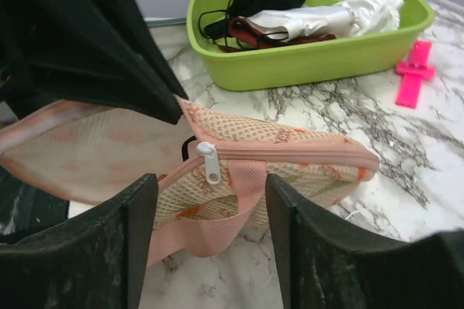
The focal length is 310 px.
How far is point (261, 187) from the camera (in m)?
0.159
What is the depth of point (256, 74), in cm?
44.1
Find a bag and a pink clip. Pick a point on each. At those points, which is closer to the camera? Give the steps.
Bag: at (78, 149), depth ≈ 17.8 cm
Pink clip: at (414, 69), depth ≈ 44.8 cm
Depths: 17.8 < 44.8
Answer: bag
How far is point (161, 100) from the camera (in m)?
0.161
